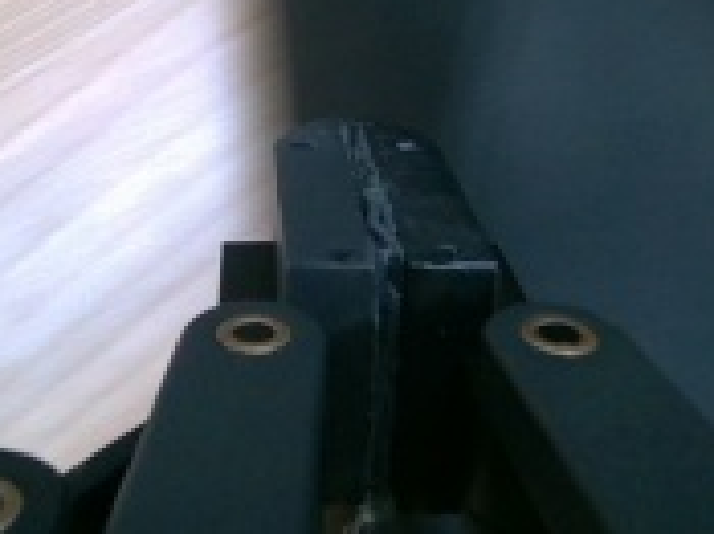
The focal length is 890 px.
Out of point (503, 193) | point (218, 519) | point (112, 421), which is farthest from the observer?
point (503, 193)

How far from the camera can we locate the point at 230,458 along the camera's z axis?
62 mm

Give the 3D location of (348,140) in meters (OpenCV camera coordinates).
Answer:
(-0.001, -0.015, 0.107)

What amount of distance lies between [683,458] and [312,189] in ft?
0.149

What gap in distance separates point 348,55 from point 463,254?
0.211 feet

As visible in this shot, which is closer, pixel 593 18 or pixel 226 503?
pixel 226 503

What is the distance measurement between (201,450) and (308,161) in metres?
0.046

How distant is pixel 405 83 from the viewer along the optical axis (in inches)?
5.07

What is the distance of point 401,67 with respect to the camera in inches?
5.11

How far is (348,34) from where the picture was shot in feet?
0.457

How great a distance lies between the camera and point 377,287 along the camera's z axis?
0.082 m

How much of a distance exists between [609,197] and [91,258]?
0.090 m

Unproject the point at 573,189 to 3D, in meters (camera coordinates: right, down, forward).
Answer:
(0.037, -0.014, 0.159)

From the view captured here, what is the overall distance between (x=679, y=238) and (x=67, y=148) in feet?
0.352

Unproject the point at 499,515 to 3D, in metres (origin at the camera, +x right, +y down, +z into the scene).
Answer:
(0.012, 0.021, 0.080)

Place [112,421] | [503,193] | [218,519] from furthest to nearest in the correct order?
[503,193] > [112,421] > [218,519]

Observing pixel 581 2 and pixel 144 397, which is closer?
pixel 144 397

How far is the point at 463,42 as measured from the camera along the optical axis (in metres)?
0.123

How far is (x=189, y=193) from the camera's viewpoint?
14.2cm

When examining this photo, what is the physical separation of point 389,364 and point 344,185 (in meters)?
0.021

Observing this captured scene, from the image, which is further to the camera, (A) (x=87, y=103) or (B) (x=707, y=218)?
(B) (x=707, y=218)

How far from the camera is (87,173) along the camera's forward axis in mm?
138

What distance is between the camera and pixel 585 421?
0.221 ft
